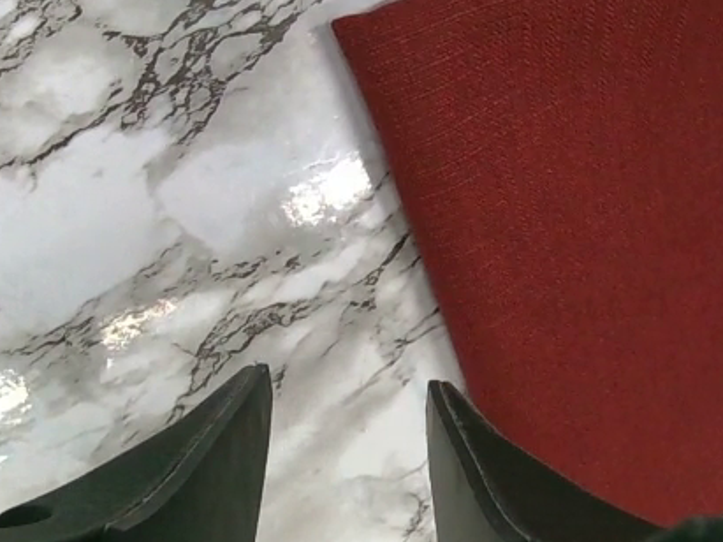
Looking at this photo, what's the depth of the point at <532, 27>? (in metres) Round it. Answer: About 0.20 m.
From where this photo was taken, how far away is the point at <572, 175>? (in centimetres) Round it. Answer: About 22 cm.
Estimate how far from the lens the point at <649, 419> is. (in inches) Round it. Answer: About 11 in.
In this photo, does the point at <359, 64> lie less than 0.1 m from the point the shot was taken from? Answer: No.
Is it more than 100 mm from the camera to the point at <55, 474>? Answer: Yes.
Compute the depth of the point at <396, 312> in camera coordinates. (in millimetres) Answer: About 218 mm.
